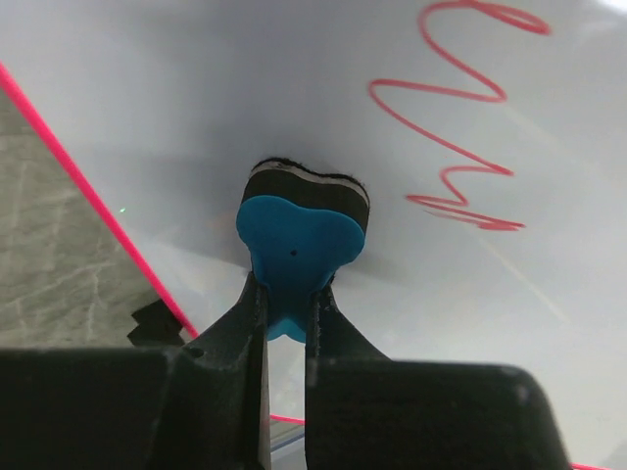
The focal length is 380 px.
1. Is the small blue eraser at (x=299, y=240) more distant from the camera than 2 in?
yes
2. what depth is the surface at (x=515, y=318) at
about 6.1 in
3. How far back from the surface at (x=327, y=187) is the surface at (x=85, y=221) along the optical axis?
about 2.2 in
